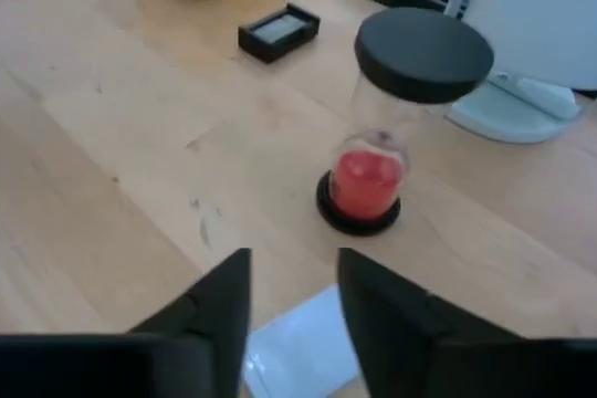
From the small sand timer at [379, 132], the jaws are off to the left as seen in the photo.
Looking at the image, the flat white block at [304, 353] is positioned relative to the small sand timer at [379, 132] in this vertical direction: down.
